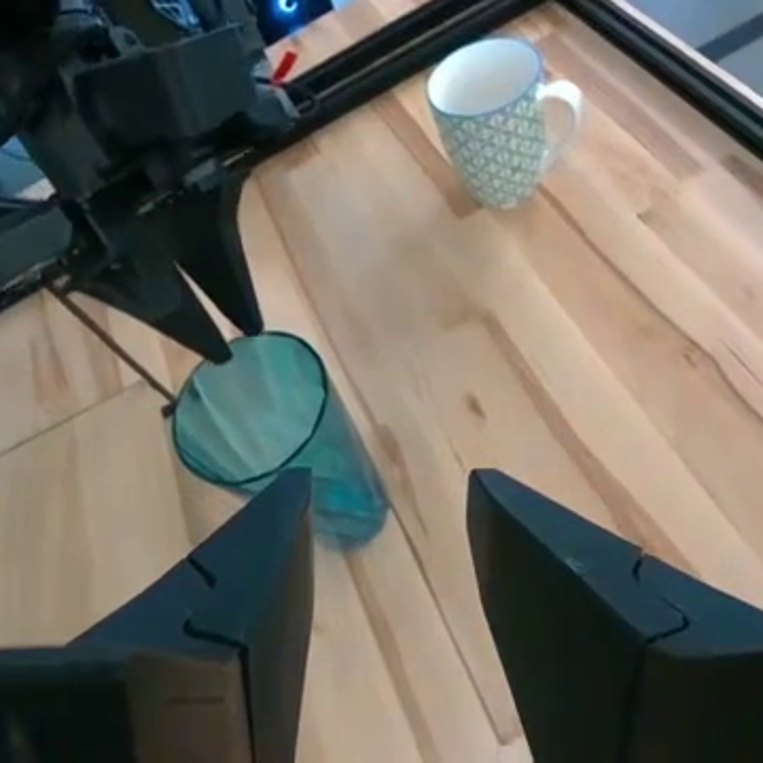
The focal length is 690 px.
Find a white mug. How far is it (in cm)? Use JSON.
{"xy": [501, 128], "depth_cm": 49.5}
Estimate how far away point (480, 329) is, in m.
0.523
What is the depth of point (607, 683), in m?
0.066
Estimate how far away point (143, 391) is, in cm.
54.9
